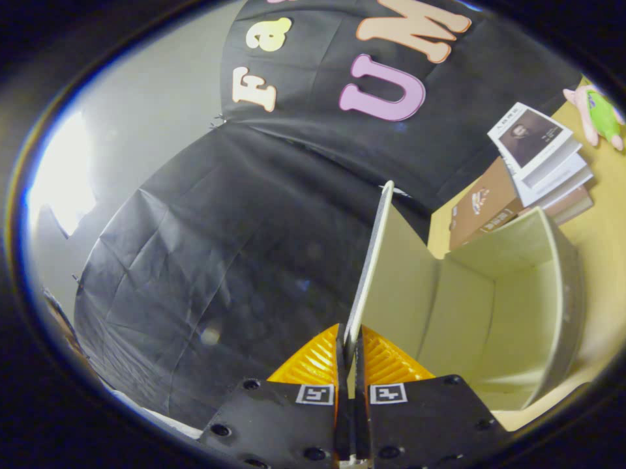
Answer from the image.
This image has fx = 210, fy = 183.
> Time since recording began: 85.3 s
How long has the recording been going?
The recording has been going for 85.3 s.
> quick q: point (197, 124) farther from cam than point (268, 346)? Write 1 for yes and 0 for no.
1
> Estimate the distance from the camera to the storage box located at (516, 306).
about 8.6 in
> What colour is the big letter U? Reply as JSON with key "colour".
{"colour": "purple"}
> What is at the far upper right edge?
A pink and green soft toy
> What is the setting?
It is a light wooden-looking tabletop with a black sheet behind it, decorated with large letters.
